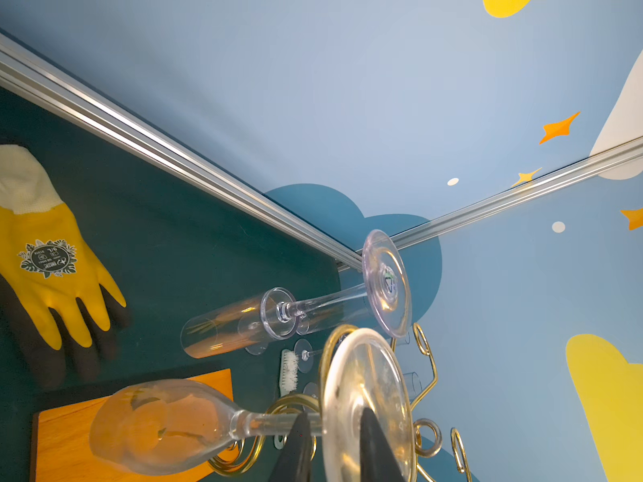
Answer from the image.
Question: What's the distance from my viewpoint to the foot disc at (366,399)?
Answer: It's roughly 106 mm from the lens.

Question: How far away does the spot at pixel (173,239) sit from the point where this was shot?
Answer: I'd say 443 mm.

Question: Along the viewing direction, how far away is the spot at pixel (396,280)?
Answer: Maybe 193 mm.

